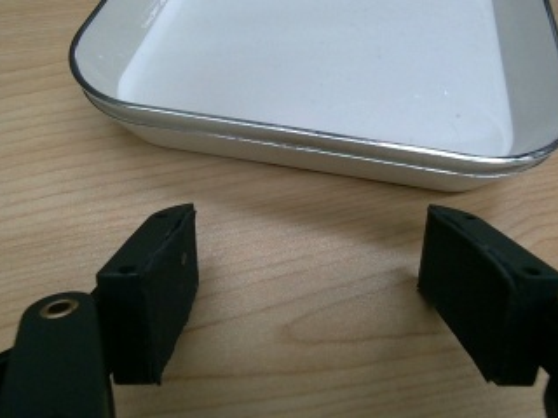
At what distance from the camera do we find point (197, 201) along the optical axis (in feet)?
0.416

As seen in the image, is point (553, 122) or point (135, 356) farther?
point (553, 122)

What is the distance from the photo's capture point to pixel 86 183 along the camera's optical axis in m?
0.129

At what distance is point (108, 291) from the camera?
0.065 meters

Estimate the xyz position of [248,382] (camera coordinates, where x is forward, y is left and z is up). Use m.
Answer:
(0.100, 0.008, -0.046)

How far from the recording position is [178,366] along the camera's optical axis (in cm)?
10.2

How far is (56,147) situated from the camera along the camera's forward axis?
13.6 cm

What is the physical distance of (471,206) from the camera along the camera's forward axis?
129 mm

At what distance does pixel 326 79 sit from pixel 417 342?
100 mm

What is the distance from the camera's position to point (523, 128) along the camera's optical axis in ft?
0.431

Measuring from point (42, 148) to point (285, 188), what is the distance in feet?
0.294

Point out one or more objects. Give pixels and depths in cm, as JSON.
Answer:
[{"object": "white rectangular tray", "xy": [323, 79], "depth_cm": 14.9}]

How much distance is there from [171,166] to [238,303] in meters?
0.055

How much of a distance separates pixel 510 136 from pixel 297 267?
0.090 m

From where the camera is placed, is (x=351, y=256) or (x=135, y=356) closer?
(x=135, y=356)

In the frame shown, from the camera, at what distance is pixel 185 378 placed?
100 millimetres

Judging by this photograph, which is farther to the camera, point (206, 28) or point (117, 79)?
point (206, 28)

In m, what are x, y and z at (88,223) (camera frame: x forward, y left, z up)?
(0.122, 0.062, -0.005)
